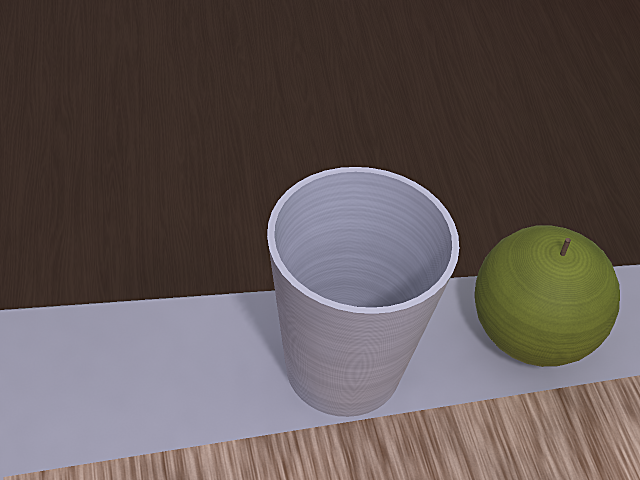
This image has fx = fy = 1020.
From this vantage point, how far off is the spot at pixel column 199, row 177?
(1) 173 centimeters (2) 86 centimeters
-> 1
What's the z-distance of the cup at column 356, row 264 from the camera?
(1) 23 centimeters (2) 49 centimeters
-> 2
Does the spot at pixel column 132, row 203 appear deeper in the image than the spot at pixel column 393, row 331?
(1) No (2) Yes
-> 2
